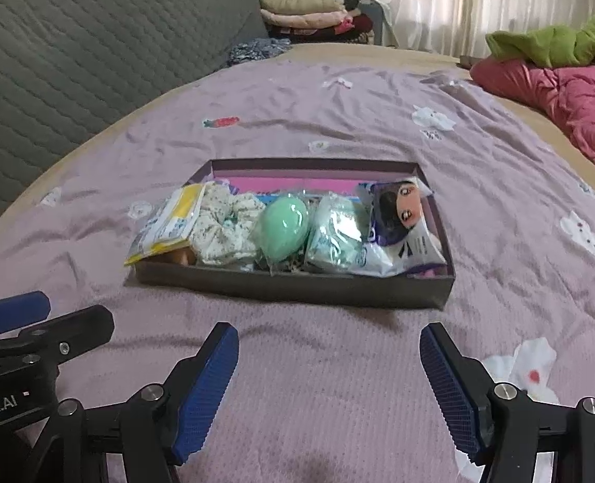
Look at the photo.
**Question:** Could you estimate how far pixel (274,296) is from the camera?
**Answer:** Pixel (274,296) sits about 268 millimetres away.

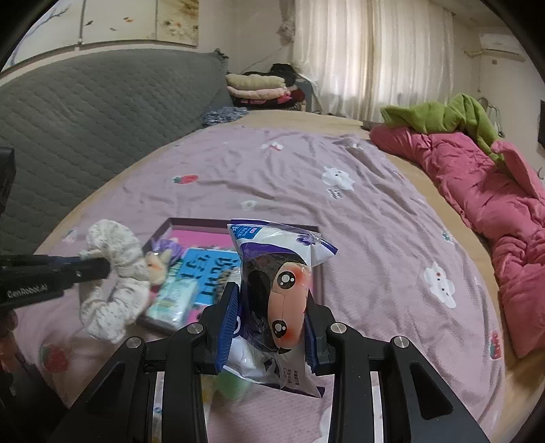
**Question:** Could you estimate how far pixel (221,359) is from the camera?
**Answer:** Pixel (221,359) sits about 71 millimetres away.

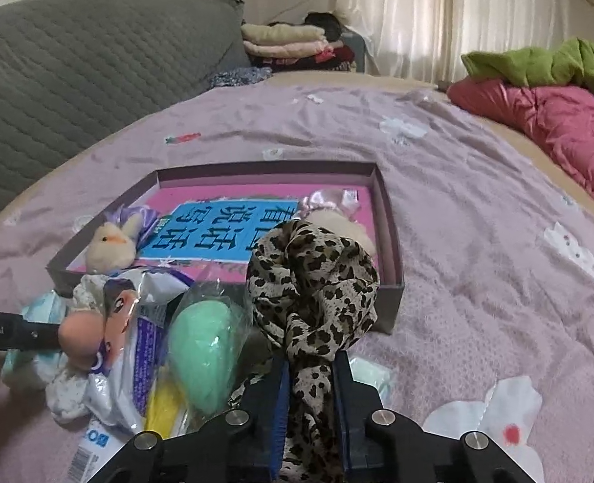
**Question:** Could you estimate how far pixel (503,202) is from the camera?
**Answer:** Pixel (503,202) sits about 317 millimetres away.

